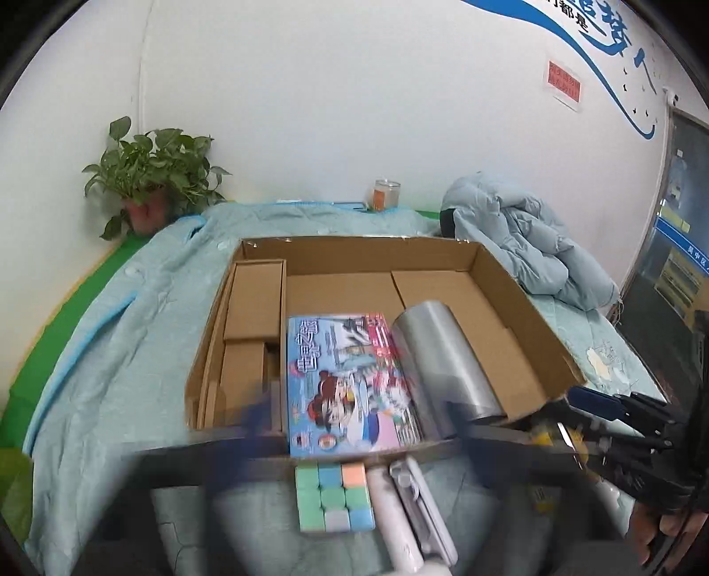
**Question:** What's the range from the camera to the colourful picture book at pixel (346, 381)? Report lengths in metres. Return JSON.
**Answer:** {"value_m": 0.324}

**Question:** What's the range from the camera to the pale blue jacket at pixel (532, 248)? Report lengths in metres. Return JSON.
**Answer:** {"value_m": 0.571}

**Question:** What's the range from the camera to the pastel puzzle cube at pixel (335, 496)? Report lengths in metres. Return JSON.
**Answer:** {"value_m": 0.200}

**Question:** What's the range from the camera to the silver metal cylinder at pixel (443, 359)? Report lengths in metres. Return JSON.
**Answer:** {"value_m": 0.297}

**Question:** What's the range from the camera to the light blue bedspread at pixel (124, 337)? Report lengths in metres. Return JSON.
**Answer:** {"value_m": 0.345}

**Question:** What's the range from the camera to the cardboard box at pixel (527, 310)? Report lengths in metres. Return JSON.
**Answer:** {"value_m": 0.416}

